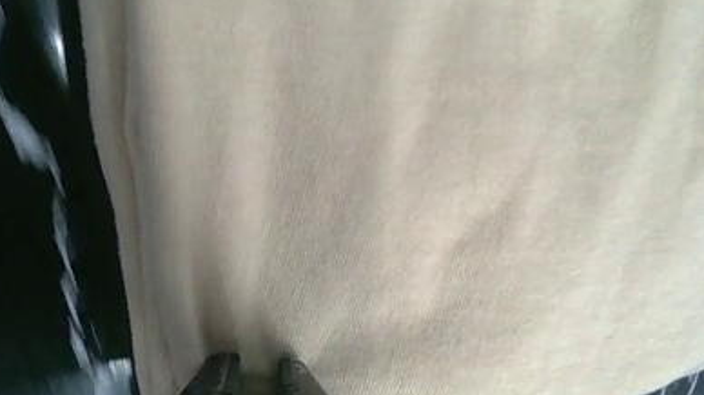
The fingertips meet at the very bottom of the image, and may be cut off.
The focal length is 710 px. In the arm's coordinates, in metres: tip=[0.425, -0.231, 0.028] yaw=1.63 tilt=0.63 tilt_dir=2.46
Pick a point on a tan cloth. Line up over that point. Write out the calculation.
Tan cloth: pixel (465, 122)
Where the gripper would land: (248, 372)
Offset right in the image ≈ 0.052 m
Offset up in the image ≈ 0.050 m
Image right, in the arm's axes = (cos(yaw), sin(yaw)) = (cos(1.63), sin(1.63)) = (-0.059, 0.998)
Image up, in the arm's axes = (-sin(yaw), cos(yaw)) = (-0.998, -0.059)
Move = offset right × image right + offset up × image up = 0.052 × (-0.059, 0.998) + 0.050 × (-0.998, -0.059) = (-0.053, 0.049) m
Goal = tip + move = (0.425, -0.231) + (-0.053, 0.049) = (0.372, -0.182) m
Length of the move = √((-0.053)² + 0.049²) = 0.072 m
Lined up to begin with (within 0.02 m)? 0.072 ≥ 0.02, so no
